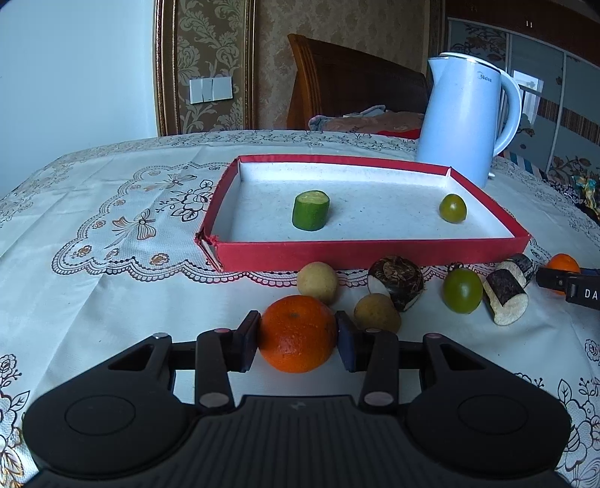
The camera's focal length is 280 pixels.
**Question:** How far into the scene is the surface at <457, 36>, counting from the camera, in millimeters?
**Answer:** 2328 millimeters or so.

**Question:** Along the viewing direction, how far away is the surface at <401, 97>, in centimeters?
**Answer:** The depth is 175.7 centimeters.

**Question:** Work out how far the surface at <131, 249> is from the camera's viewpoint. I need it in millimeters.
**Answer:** About 231 millimeters.

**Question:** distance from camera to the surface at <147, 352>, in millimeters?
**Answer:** Approximately 85 millimeters.

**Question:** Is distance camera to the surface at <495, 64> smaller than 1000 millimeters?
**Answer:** no

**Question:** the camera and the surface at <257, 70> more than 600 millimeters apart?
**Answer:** yes

